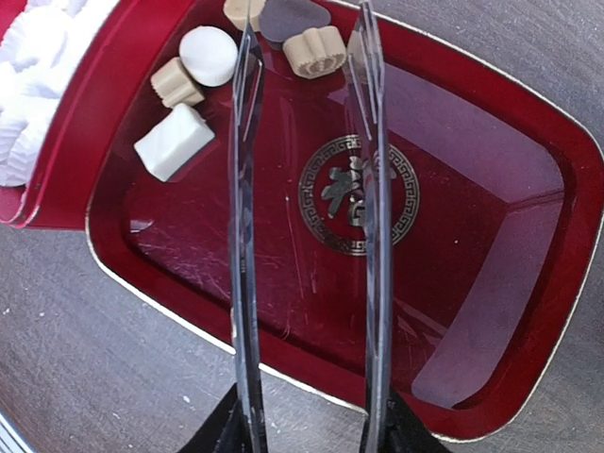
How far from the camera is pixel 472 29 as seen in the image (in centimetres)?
14.2

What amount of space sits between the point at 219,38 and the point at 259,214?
0.295 ft

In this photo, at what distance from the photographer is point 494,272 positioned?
136mm

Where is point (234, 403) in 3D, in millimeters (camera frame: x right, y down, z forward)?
(-19, 47, 74)

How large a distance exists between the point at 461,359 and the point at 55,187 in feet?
0.68

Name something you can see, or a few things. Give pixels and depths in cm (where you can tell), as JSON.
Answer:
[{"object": "loose chocolate", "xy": [210, 55], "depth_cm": 13.4}, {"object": "gold emblem", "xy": [359, 193]}, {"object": "white cube", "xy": [174, 142], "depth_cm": 13.9}, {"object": "dark red tray", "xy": [471, 189], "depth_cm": 13.8}, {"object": "red box", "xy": [75, 123], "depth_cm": 10.9}, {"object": "white insert", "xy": [29, 58]}]

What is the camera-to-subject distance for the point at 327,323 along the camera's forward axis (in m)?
0.14

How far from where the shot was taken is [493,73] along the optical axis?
0.409 ft

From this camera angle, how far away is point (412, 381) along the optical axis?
138 mm

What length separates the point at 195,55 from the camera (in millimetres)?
132

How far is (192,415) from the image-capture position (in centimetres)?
14.9

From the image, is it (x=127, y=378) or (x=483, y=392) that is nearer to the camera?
(x=483, y=392)

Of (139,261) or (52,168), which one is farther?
(139,261)

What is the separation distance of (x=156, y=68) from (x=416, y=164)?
13.7 centimetres

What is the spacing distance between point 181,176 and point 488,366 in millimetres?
183

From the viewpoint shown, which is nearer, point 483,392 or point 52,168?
point 52,168

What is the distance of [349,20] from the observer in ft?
0.45

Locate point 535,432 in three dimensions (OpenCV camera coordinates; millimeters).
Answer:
(138, 126, 129)
